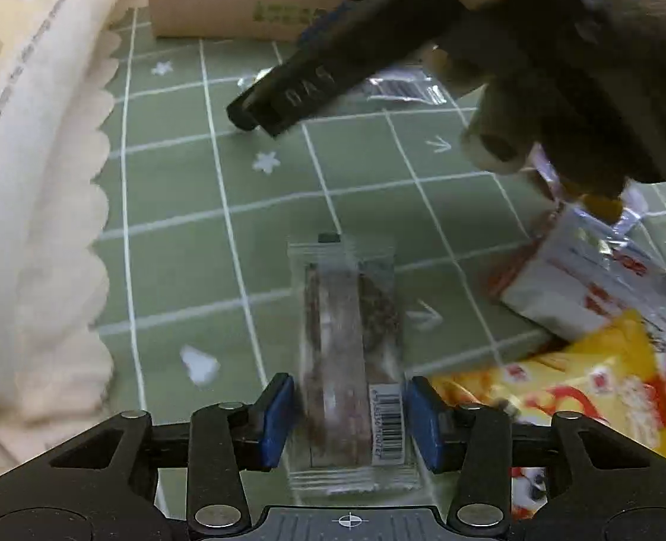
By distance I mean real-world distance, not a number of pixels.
> Compute the norm of the vector from the spot at pixel (x=530, y=321) to the spot at pixel (x=288, y=92). Roughly is fine.
15 centimetres.
> Checking: how far is the spot at pixel (x=53, y=393) from the spot at pixel (x=218, y=92)? Roughly is fine.
19 centimetres.
> Give me the depth of the spot at pixel (x=210, y=493). Roughly is fine.
7 centimetres.
> From the camera, how far is the spot at pixel (x=218, y=92)? Roughly is fine.
25 centimetres.
> Work out how far the spot at pixel (x=601, y=175) is from the camera's viewpoint. Roughly is fine.
16 centimetres.
> Of the two, the spot at pixel (x=187, y=38) and the spot at pixel (x=288, y=92), which is closest to the camera?
The spot at pixel (x=288, y=92).
> How far away does the spot at pixel (x=53, y=393) sit from the point where this was shot? Roughly is fine.
15 centimetres.
> I'd like the distance from the camera to the spot at pixel (x=530, y=321). Roughly is fine.
20 centimetres.
